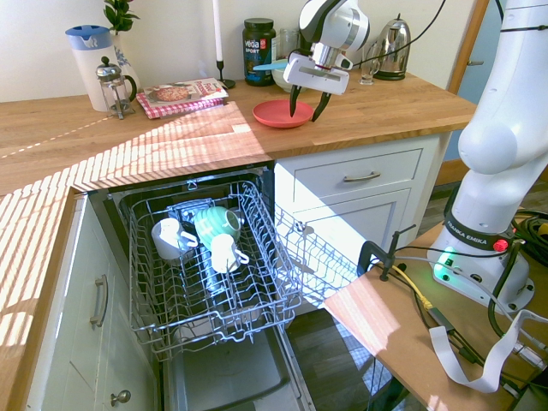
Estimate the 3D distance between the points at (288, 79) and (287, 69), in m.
0.03
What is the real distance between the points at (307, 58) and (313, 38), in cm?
12.9
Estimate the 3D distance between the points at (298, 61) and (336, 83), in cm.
14.2
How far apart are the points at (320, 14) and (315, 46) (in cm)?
16.6
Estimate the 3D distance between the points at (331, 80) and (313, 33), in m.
0.21
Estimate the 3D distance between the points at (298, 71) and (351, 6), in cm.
20.6
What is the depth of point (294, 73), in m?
0.94
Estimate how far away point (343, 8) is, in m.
0.79
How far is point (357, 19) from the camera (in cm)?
80.0
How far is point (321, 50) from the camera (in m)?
0.91
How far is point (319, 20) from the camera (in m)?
0.77
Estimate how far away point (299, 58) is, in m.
0.93
